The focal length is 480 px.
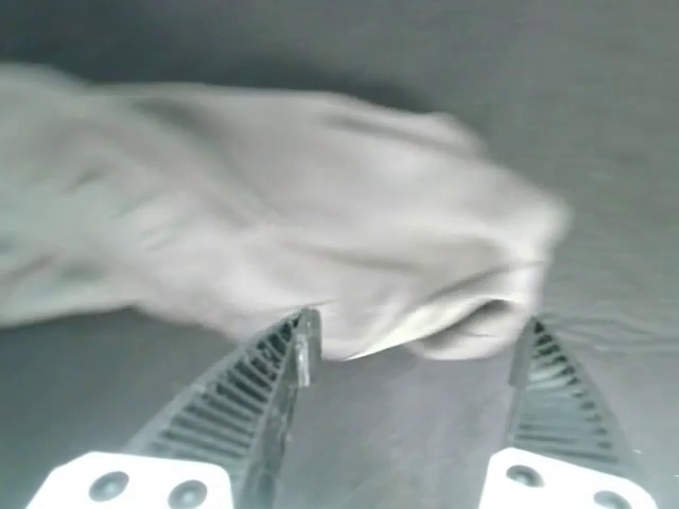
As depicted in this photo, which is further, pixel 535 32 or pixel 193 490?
pixel 535 32

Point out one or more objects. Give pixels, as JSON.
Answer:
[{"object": "grey shirt", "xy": [288, 243]}]

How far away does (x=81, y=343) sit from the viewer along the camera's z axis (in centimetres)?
25.0

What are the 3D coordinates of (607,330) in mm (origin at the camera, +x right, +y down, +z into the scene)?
(138, 41, 258)

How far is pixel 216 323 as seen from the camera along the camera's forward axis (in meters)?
0.20

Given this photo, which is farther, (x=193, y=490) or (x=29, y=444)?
(x=29, y=444)

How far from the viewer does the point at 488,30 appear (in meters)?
0.24

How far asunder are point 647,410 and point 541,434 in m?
0.24

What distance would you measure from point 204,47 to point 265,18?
33mm

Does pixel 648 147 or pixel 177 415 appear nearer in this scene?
pixel 177 415

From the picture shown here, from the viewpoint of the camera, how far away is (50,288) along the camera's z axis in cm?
18.9

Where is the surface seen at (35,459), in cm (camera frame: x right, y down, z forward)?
(-16.8, 10.9, 25.5)

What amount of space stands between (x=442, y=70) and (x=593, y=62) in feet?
0.25

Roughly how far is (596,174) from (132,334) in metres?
0.25

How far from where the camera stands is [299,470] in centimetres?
26.1

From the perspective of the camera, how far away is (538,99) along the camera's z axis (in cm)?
24.2

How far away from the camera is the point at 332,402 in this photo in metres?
0.26

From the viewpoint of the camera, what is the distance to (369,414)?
259 mm
